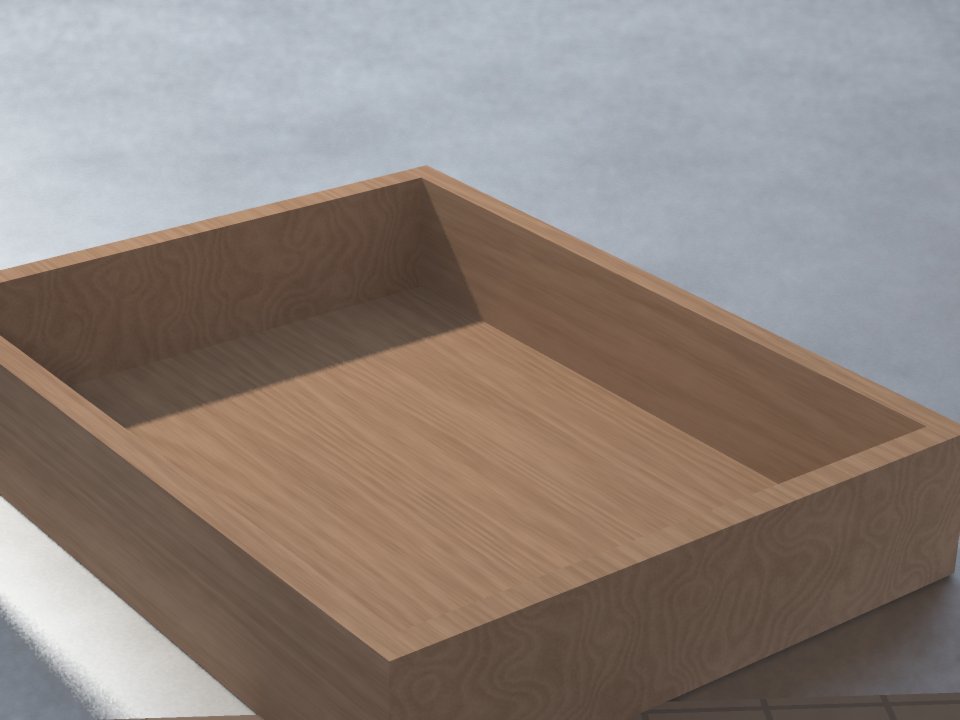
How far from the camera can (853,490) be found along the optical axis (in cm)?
45.1

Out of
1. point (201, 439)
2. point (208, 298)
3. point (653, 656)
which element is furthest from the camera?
point (208, 298)

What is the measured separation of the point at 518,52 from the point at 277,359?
280mm

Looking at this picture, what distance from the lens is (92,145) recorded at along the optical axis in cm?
71.7

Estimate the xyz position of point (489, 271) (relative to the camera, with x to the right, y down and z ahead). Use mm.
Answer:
(2, -23, 583)

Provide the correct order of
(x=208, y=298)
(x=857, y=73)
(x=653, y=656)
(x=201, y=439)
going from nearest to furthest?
(x=653, y=656) → (x=201, y=439) → (x=208, y=298) → (x=857, y=73)

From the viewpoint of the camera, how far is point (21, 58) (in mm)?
797

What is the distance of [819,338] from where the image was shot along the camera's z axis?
1.949 ft

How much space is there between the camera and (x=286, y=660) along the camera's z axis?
41.5 cm

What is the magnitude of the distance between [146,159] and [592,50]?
0.192 m

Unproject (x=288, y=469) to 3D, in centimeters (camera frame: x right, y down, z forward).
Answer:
(-4.4, 2.5, 51.4)

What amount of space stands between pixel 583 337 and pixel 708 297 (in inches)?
2.79

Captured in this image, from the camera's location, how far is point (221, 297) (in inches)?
22.46

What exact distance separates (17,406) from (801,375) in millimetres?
173

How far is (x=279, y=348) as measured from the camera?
0.574 metres

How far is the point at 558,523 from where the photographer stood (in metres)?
0.494

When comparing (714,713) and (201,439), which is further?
(201,439)

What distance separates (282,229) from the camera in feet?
1.886

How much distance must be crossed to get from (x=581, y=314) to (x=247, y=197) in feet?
0.524

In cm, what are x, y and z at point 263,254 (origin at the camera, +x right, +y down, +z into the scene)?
(-5.6, -2.7, 57.4)

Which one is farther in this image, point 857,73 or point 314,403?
point 857,73
